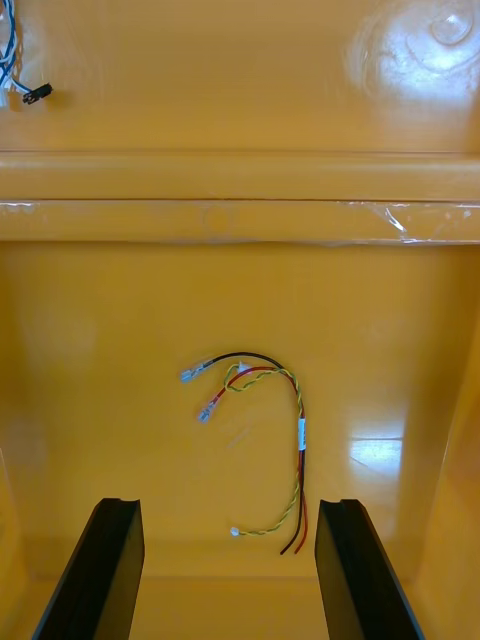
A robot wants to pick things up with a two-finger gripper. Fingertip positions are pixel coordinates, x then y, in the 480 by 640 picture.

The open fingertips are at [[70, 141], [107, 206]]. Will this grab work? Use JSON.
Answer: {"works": false, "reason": "misses"}

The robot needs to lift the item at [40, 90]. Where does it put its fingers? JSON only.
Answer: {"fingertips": [[26, 66], [54, 124]]}

